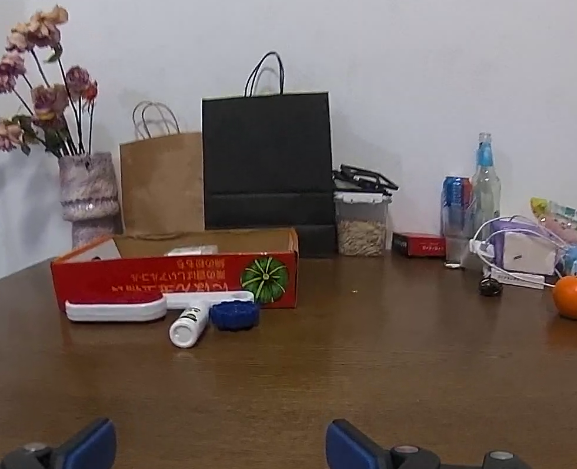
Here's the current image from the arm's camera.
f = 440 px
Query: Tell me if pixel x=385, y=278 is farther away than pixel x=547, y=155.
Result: No
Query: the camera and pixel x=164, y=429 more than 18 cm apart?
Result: Yes
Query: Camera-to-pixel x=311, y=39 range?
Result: About 90.8 cm
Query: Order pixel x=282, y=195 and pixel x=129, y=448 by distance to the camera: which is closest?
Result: Pixel x=129, y=448
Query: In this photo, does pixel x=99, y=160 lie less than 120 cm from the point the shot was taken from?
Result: Yes
